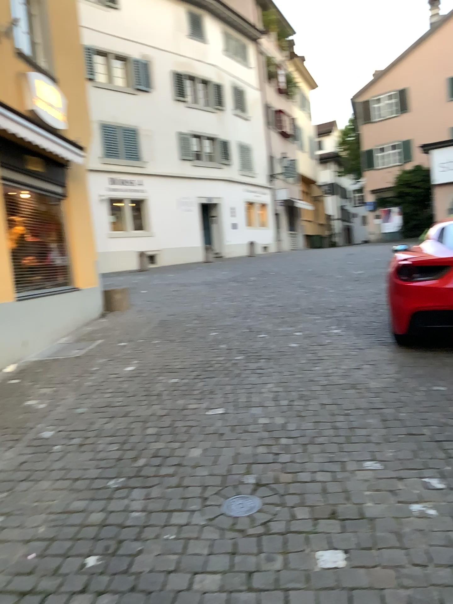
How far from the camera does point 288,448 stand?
3010 millimetres

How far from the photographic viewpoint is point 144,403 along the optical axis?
13.2 ft

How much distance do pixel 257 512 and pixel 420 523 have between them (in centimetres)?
72

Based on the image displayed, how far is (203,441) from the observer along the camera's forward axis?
3.22m

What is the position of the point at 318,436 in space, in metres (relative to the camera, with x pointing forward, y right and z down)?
(3.13, 0.58, 0.87)

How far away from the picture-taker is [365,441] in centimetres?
300

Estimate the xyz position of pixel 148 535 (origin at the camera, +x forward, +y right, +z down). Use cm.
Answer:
(227, -35, 108)

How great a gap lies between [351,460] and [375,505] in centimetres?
45

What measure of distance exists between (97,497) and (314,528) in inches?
45.4

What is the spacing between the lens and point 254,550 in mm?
2094

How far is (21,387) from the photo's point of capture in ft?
15.6

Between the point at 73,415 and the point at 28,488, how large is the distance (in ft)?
3.57

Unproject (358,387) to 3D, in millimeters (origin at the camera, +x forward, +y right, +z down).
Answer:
(3936, 1039, 715)

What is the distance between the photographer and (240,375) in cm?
454

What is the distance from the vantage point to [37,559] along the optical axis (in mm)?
2158

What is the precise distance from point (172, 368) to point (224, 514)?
8.68 feet

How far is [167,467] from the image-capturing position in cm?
291
